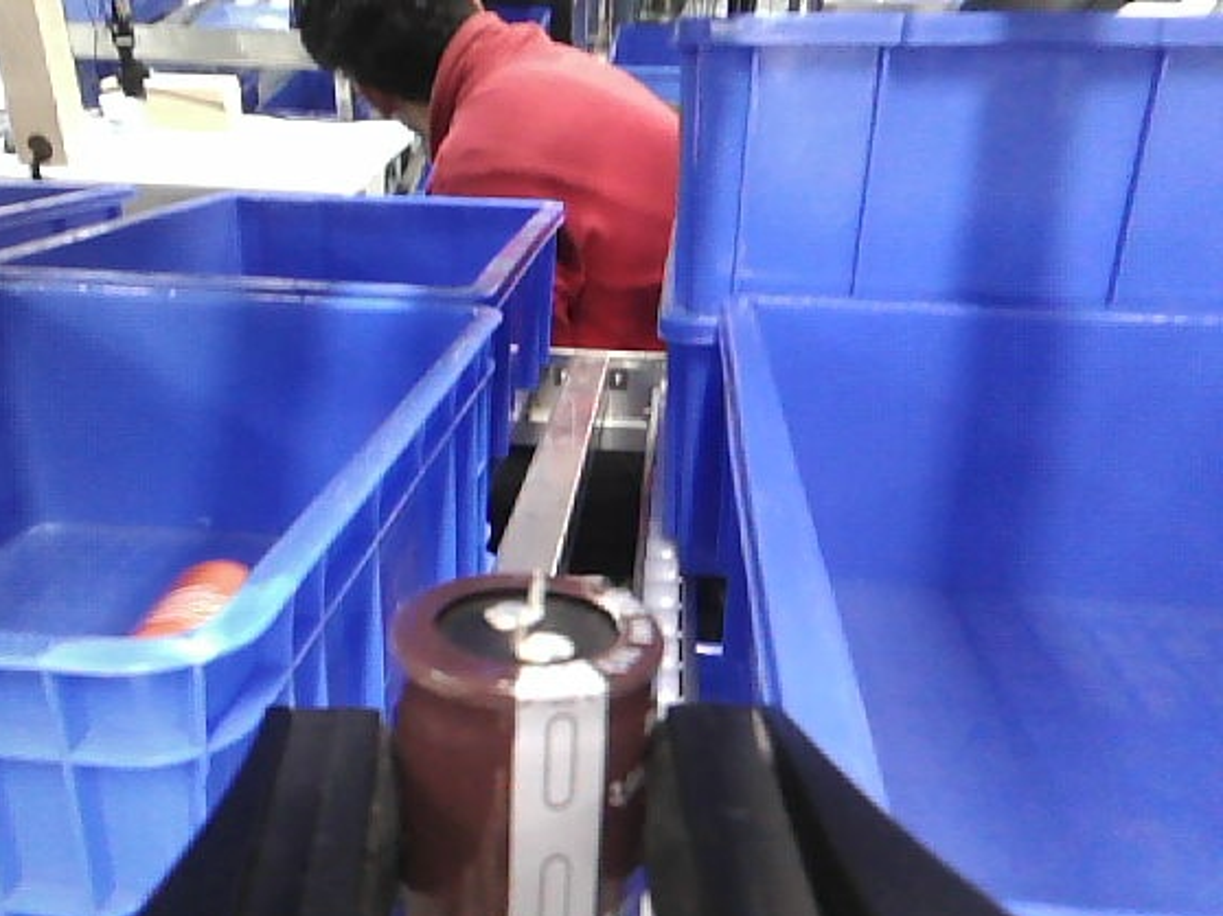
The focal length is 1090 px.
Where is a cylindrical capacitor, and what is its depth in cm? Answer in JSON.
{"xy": [524, 717], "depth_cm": 9.8}
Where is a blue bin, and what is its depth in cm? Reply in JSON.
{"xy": [42, 448], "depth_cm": 66.8}
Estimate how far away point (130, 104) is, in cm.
181.4
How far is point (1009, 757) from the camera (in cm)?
50.2
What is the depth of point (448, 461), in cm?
50.7
